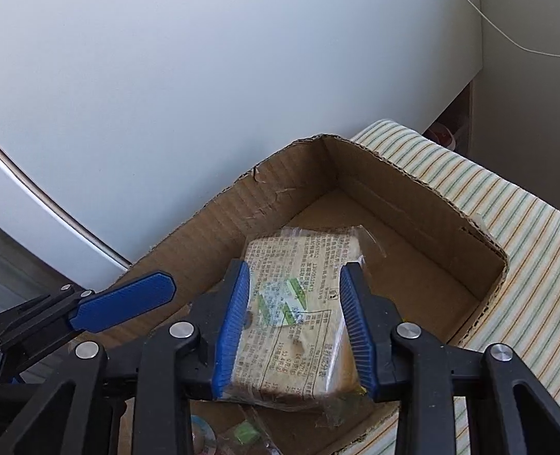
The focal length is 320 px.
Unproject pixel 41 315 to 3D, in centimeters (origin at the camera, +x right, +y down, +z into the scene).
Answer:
(-12.2, 4.9, 12.5)

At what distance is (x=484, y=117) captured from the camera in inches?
20.73

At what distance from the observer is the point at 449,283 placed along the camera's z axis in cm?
18.4

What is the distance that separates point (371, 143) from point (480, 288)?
16.6 centimetres

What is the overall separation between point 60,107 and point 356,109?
28.2 centimetres

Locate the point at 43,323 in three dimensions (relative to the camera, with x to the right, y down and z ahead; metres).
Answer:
(-0.117, 0.052, 0.121)

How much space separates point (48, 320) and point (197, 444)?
0.406ft

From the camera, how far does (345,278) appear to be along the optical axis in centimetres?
11.1

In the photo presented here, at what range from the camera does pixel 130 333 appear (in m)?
0.24

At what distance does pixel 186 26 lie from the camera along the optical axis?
178 mm

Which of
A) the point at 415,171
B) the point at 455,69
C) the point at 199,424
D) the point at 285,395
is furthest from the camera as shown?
the point at 455,69

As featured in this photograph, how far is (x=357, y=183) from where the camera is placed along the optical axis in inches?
9.21

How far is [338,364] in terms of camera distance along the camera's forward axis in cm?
14.7

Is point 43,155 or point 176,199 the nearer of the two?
point 43,155

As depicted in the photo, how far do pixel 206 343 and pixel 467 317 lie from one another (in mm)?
163

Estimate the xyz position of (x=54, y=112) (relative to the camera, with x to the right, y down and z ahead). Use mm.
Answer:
(-146, -68, 157)

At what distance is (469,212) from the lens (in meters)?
0.20

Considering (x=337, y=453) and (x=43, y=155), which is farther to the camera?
(x=43, y=155)

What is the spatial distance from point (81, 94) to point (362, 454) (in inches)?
11.05

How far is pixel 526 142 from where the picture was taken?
46.4cm

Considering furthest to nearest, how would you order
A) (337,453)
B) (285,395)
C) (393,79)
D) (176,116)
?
(393,79) > (176,116) > (285,395) > (337,453)

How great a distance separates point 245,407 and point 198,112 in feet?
0.69

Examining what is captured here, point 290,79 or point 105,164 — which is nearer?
point 105,164
